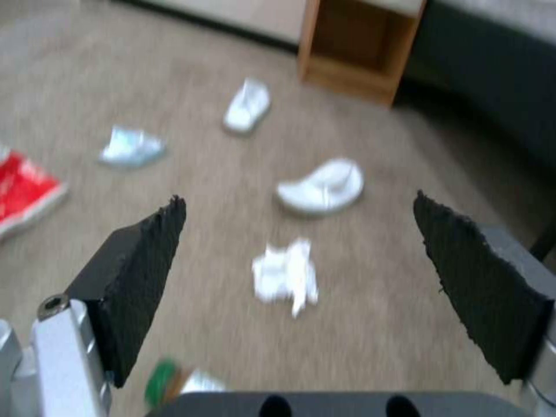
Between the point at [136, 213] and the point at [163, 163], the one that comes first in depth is the point at [136, 213].
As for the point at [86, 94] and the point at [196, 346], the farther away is the point at [86, 94].
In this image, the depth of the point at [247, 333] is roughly 0.41 m.
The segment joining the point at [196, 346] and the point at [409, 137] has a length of 0.94 m.
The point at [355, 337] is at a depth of 0.44 m.
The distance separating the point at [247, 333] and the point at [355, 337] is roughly 0.17 m.
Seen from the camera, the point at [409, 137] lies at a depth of 1.03 m.
